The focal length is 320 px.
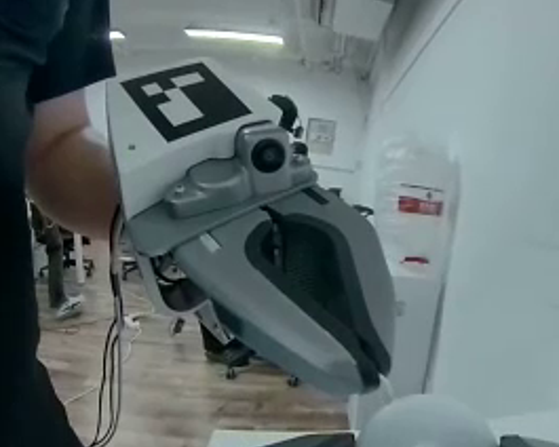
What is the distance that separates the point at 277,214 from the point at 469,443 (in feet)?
0.45

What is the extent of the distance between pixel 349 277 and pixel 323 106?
543.1 centimetres

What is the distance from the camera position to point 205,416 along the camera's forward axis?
5.388 ft

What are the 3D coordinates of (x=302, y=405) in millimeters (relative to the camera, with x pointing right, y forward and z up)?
(64, 1702, -1023)

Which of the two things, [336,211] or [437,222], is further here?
[437,222]

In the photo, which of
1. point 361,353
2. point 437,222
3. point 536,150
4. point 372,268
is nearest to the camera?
point 361,353

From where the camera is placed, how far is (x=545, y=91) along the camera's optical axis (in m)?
0.59

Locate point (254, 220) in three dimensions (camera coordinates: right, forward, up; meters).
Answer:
(-0.012, 0.168, 0.002)

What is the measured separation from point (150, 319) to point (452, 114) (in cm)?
279.9

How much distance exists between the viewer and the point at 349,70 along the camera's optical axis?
5.08 m

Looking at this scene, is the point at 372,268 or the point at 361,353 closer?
the point at 361,353

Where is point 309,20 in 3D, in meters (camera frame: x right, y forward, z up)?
(0.175, 3.898, 2.511)

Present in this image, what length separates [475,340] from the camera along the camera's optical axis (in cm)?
76.4

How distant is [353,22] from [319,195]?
12.427ft

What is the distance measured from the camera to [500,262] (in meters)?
0.70

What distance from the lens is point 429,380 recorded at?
1.10m

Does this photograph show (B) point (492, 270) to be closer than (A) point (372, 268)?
No

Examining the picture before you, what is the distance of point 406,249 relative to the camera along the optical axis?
1.16 meters

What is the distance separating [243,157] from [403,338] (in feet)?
3.83

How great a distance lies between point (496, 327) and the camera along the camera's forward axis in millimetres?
662

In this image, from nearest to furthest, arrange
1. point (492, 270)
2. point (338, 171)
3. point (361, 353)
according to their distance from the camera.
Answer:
point (361, 353) → point (492, 270) → point (338, 171)

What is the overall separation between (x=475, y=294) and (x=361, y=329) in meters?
0.90

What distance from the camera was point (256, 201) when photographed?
0.574ft
